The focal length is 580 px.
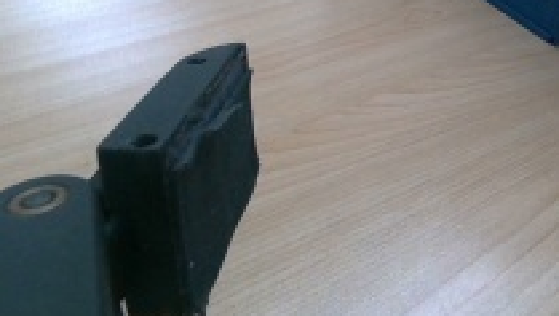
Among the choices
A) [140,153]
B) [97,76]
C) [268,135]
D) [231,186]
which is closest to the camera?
[140,153]

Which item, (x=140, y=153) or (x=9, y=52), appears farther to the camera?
(x=9, y=52)

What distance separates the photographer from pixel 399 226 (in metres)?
0.253

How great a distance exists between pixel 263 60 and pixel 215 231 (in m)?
0.244

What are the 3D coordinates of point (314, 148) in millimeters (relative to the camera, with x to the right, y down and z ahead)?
(17, -5, 283)

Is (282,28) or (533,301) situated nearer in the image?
(533,301)

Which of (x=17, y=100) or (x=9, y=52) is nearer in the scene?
(x=17, y=100)

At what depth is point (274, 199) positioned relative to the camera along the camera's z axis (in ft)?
0.856

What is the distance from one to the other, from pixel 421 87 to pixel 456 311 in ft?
0.452

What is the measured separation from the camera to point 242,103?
10.0 centimetres

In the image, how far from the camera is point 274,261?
239 millimetres

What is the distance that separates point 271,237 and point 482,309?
90 mm

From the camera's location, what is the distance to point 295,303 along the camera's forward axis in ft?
0.744

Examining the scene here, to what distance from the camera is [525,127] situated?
11.78 inches

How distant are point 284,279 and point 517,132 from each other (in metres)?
0.151

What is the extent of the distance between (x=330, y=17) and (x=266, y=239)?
172 mm

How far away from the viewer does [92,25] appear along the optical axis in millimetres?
341

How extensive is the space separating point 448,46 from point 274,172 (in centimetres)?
15.2

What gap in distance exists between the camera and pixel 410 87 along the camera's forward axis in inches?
12.54

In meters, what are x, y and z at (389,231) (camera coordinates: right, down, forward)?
(0.047, 0.032, 0.250)

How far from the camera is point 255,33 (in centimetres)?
34.5

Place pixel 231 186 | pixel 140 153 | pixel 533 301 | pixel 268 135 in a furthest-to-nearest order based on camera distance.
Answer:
pixel 268 135, pixel 533 301, pixel 231 186, pixel 140 153

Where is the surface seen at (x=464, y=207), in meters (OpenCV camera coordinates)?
(0.085, 0.023, 0.260)
